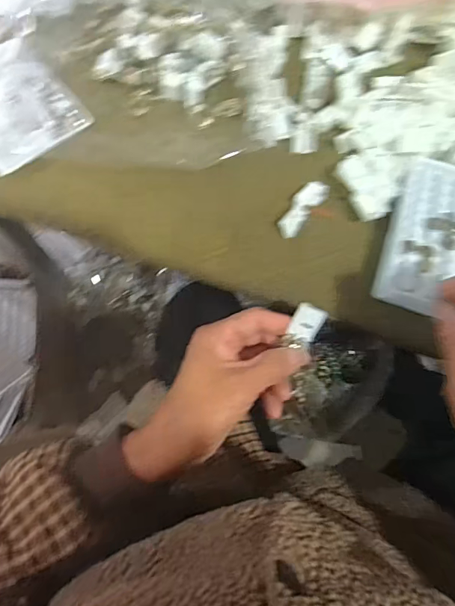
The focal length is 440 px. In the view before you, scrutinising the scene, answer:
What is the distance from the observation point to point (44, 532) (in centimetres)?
29.7

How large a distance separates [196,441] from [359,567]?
0.119 m

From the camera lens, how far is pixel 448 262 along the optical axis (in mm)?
348

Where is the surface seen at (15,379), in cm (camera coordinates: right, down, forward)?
(-35.4, 11.9, 75.0)

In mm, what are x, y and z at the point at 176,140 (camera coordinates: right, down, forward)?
(-47, -153, 395)

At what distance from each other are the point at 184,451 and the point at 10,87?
0.359 m

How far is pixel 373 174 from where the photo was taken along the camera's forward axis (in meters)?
0.380

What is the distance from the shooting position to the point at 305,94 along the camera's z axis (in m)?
0.413

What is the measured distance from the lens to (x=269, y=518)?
0.936 feet

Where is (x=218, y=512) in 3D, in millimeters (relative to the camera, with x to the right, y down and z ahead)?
(-6, 132, 300)

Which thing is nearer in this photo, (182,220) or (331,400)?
(182,220)

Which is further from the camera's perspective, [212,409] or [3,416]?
[3,416]

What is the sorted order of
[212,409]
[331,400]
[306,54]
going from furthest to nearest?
[331,400]
[306,54]
[212,409]

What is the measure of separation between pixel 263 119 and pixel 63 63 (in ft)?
0.629

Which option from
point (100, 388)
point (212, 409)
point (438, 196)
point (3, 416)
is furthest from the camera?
point (100, 388)

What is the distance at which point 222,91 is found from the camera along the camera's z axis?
40.1 centimetres

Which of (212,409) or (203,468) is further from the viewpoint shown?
(203,468)

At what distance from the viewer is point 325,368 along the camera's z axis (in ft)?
3.029

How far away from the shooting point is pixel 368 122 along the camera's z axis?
39.4 cm

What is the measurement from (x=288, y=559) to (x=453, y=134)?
367 mm

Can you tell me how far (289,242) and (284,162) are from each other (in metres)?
0.080

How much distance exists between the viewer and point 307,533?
27.9 cm

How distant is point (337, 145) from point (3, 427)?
668 millimetres
